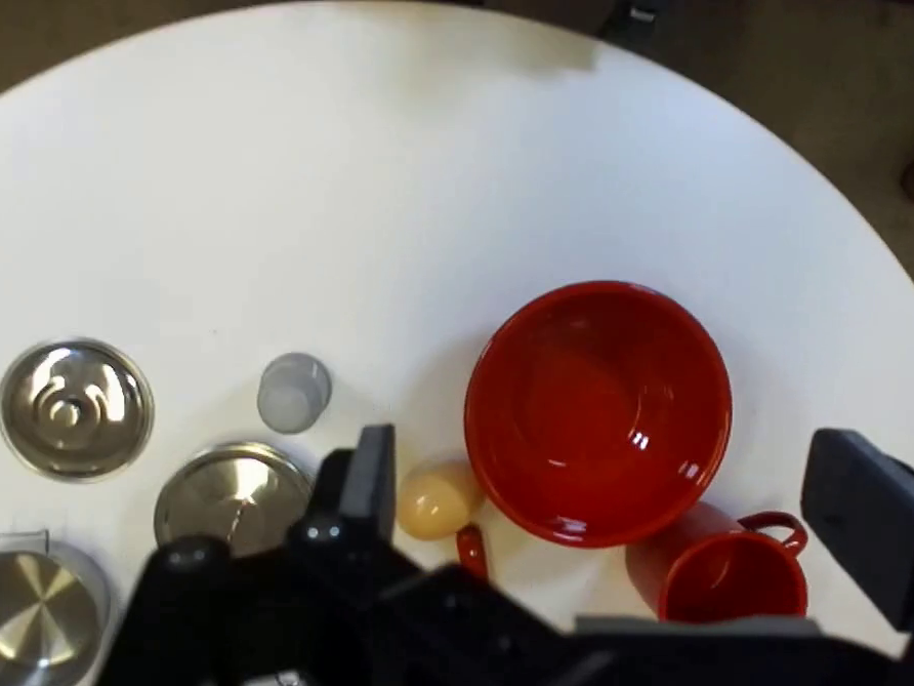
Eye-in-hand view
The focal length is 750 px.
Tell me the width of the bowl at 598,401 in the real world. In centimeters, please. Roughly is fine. about 16 centimeters
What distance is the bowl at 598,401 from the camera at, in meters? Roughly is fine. about 0.51 meters
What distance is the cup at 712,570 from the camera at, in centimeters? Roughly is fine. about 52 centimeters
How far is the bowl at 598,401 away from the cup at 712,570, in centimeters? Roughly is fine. about 14 centimeters
